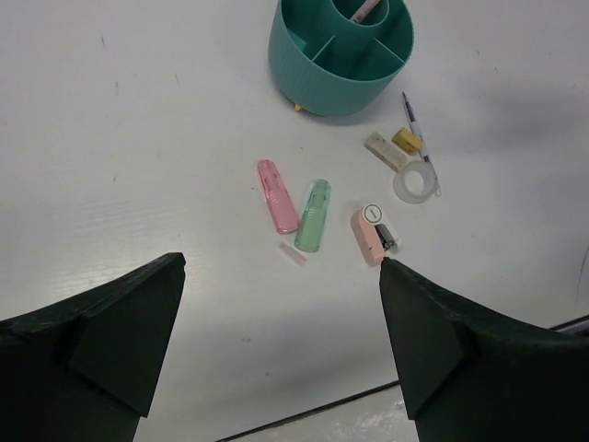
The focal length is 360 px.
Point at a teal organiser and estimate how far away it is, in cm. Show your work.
Position in the image: (332, 63)
Edges: (269, 58), (409, 58)
Size in the image = 409 - 269 = 140 px
Physical size ~ 15.0 cm
Distance = focal length * physical size / size in the image = 360 * 15.0 / 140 = 38.6 cm
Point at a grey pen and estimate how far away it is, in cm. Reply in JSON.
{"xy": [414, 124], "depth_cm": 47.1}
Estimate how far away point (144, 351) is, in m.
0.112
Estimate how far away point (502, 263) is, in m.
0.462
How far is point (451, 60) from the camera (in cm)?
51.7
